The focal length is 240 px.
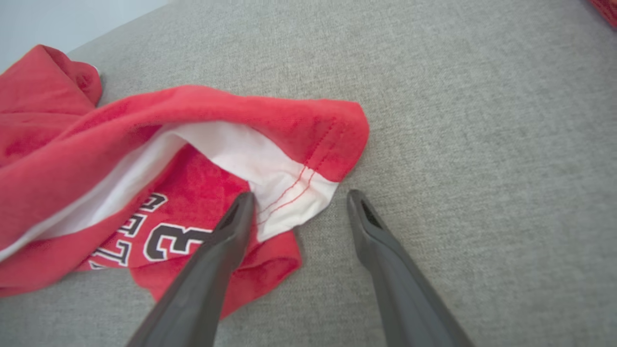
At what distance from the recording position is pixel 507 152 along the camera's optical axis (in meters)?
0.092

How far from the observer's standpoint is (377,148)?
106 mm

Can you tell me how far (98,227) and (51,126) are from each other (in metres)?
0.068

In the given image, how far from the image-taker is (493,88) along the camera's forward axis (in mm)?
102

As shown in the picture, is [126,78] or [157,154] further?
[126,78]

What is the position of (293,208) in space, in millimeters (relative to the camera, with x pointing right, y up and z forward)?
(-7, -7, 99)

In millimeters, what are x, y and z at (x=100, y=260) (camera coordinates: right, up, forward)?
(-96, -31, 105)

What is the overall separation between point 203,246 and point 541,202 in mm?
122

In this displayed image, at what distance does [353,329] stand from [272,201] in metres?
0.059

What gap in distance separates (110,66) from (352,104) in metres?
0.234

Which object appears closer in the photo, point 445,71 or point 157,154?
point 157,154

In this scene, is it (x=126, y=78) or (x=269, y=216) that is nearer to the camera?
(x=269, y=216)

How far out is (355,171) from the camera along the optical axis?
0.105m

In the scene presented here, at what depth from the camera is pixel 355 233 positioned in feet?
0.304

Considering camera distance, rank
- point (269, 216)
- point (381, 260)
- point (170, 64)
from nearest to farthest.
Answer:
1. point (381, 260)
2. point (269, 216)
3. point (170, 64)

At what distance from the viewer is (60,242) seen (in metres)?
0.102

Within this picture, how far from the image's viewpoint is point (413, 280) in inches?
2.59

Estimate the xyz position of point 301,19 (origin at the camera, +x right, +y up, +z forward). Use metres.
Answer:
(-0.005, 0.114, 0.153)

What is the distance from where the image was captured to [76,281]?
12.7 cm

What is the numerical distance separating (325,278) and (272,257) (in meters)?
0.023

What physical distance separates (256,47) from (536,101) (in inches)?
6.03

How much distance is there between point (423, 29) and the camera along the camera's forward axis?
4.86 inches

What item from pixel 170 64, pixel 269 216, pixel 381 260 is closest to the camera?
pixel 381 260
